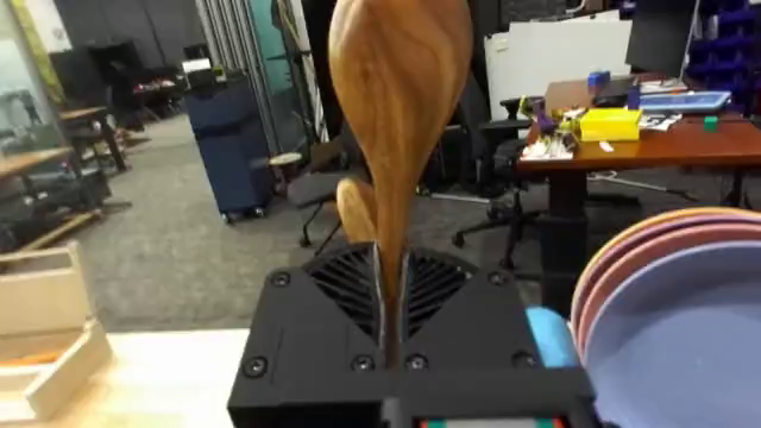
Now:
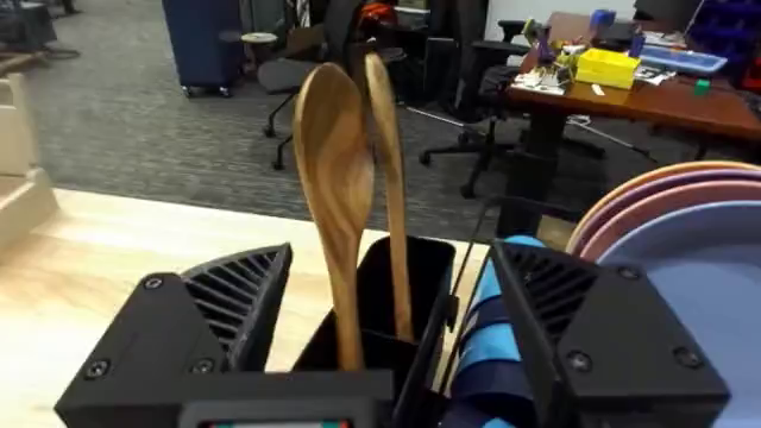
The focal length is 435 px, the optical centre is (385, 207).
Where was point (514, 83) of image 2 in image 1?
[522, 157]
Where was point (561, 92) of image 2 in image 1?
[570, 155]
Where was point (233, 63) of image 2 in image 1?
[265, 186]
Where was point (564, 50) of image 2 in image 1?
[565, 116]
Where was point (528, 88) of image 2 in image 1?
[537, 158]
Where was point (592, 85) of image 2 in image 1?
[600, 143]
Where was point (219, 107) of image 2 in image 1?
[256, 228]
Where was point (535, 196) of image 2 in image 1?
[573, 259]
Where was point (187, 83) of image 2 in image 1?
[225, 212]
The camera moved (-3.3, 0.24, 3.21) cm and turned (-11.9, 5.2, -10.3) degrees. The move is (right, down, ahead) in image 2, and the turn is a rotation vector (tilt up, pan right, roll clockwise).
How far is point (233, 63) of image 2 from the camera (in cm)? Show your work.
Match in image 1: (265, 186)
Lens distortion: small
Without the rotation = (265, 186) rotated by (11.9, -5.2, 10.3) degrees = (230, 65)
Disparity in x = 230 − 233 = -3 px, too small to triangulate
Estimated depth ≈ 326.1 cm
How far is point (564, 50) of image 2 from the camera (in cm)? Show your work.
Match in image 1: (565, 116)
Lens distortion: small
Without the rotation = (565, 116) rotated by (11.9, -5.2, 10.3) degrees = (551, 54)
Disparity in x = 551 − 564 = -13 px
Pixels from centre = 551 − 385 = 166 px
Depth = (focal length × move right − pixels from centre × move ahead) / disparity = (435 × (-3.3) − 166 × 3.21) / (-13) = (-1435.5 − 532.86) / (-13) = -1968.36 / (-13) = 151.4 cm
